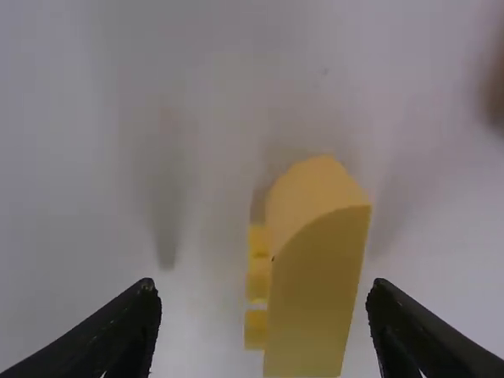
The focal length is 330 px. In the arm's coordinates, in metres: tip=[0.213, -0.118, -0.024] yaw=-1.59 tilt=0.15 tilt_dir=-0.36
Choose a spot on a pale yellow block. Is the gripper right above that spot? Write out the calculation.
Pale yellow block: at (259, 330)
Spot straight below the gripper: (262, 297)
Offset right in the image ~ -0.001 m
Offset up in the image ~ 0.002 m
Image right, in the arm's axes = (cos(yaw), sin(yaw)) = (cos(-1.59), sin(-1.59)) = (-0.019, -1.000)
Image up, in the arm's axes = (-sin(yaw), cos(yaw)) = (1.000, -0.019)
Move = offset right * image right + offset up * image up = -0.001 * (-0.019, -1.000) + 0.002 * (1.000, -0.019) = (0.002, 0.001) m
New position = tip + move = (0.213, -0.118) + (0.002, 0.001) = (0.215, -0.117) m
Distance to move = sqrt(0.002**2 + 0.001**2) = 0.002 m
Lined up (within 0.02 m)? 0.002 < 0.02, so yes
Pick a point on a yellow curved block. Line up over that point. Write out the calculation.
Yellow curved block: at (318, 208)
Spot straight below the gripper: (262, 297)
Offset right in the image ~ 0.010 m
Offset up in the image ~ 0.036 m
Image right, in the arm's axes = (cos(yaw), sin(yaw)) = (cos(-1.59), sin(-1.59)) = (-0.019, -1.000)
Image up, in the arm's axes = (-sin(yaw), cos(yaw)) = (1.000, -0.019)
Move = offset right * image right + offset up * image up = 0.010 * (-0.019, -1.000) + 0.036 * (1.000, -0.019) = (0.036, -0.011) m
New position = tip + move = (0.213, -0.118) + (0.036, -0.011) = (0.249, -0.129) m
Distance to move = sqrt(0.036**2 + (-0.011)**2) = 0.038 m
Lined up to begin with (within 0.02 m)? 0.038 >= 0.02, so no
